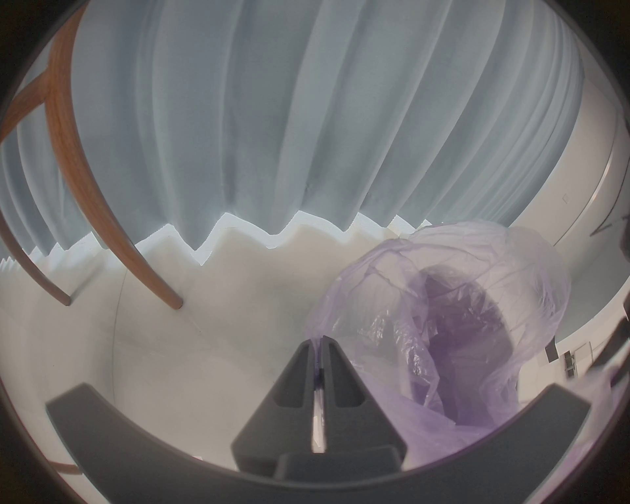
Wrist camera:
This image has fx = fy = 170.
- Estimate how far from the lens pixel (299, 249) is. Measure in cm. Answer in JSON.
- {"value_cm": 45.0}
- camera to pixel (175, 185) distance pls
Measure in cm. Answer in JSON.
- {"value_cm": 20.7}
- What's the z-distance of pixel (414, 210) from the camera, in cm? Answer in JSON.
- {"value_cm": 58.9}
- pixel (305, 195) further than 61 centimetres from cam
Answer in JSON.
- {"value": false}
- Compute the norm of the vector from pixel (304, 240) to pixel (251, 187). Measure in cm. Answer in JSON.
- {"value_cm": 20.1}
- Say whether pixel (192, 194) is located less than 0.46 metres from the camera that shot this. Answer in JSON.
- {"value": true}
